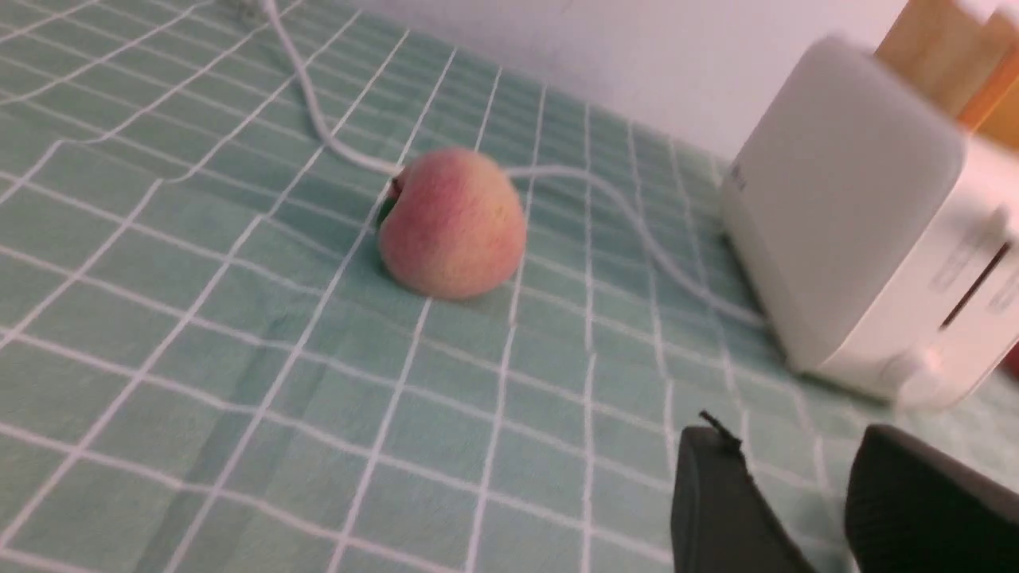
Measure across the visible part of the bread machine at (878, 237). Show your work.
Real span ≈ 16.1 cm
Endpoints: (784, 352), (963, 135)
Span in pixels = √((963 − 784)² + (352 − 135)²) = 281 px
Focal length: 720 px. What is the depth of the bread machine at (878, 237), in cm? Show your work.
Depth = focal length × real span / span in pixels = 720 × 16.1 / 281 = 41.3 cm
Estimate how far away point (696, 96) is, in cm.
74.5
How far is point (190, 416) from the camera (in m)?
0.256
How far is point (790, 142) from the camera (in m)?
0.515
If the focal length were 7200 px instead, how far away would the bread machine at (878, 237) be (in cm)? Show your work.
Depth = focal length × real span / span in pixels = 7200 × 16.1 / 281 = 412.5 cm
